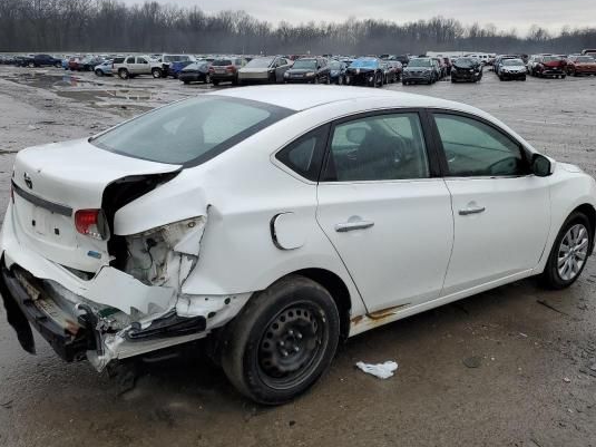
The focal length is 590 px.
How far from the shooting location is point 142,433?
3.11m

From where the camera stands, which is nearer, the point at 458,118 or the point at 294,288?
the point at 294,288

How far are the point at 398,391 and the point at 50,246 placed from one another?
7.10 feet

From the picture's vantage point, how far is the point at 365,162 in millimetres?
3613

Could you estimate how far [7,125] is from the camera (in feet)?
53.3

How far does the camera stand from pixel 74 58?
6996 cm

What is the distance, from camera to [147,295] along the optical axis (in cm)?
285

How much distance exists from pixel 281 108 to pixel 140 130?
1.00m

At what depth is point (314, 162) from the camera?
132 inches

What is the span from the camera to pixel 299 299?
3.22 meters

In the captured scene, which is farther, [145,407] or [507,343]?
[507,343]

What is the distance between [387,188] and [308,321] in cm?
94

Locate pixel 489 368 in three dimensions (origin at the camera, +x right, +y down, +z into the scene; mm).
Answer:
(1250, 944, 3802)

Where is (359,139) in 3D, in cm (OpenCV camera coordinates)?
(38, -51, 361)

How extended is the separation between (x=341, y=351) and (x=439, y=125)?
168 cm

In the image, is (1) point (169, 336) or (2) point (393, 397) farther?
(2) point (393, 397)

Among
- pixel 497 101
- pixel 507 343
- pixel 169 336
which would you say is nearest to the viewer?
pixel 169 336

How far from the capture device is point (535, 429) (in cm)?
317

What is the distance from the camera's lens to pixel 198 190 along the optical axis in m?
2.91

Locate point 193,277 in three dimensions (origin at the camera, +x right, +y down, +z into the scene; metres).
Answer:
(-0.51, 0.26, 2.88)

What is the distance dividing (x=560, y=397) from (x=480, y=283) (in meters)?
1.02

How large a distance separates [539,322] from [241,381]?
100 inches

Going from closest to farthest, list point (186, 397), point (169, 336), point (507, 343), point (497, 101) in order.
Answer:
1. point (169, 336)
2. point (186, 397)
3. point (507, 343)
4. point (497, 101)
